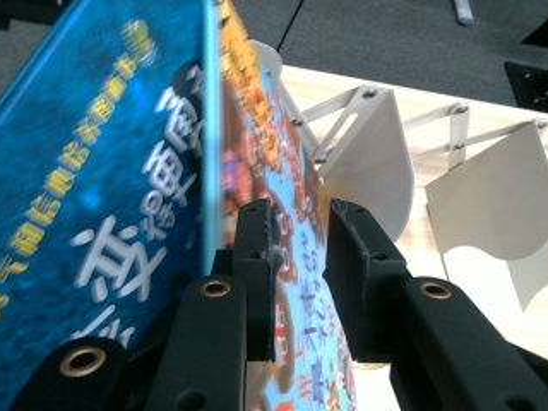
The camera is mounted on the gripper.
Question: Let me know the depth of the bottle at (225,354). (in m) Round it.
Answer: The camera can't see the bottle from here.

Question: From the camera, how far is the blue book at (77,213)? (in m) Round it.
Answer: About 0.11 meters.

